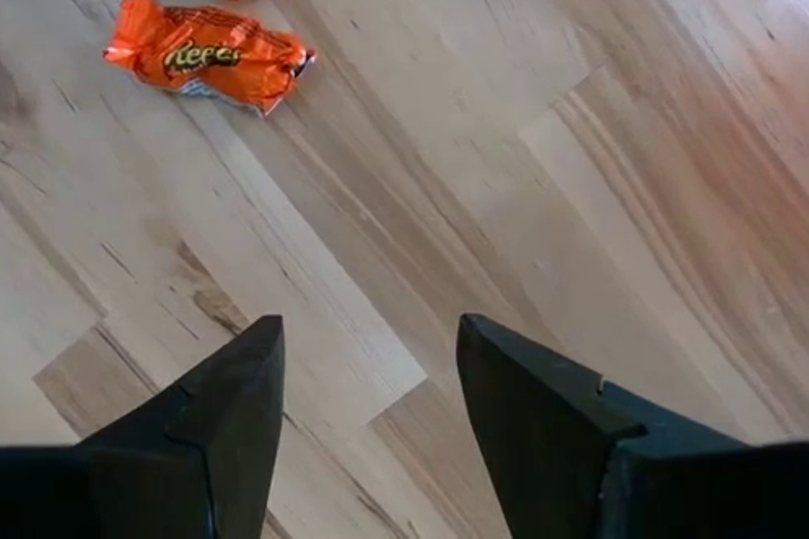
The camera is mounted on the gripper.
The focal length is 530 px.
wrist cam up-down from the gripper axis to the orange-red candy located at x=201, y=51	up: 5.5 cm
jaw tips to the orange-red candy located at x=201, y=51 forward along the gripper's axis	10.9 cm
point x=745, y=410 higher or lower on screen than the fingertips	lower
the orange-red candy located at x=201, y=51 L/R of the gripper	left
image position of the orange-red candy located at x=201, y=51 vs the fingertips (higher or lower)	higher
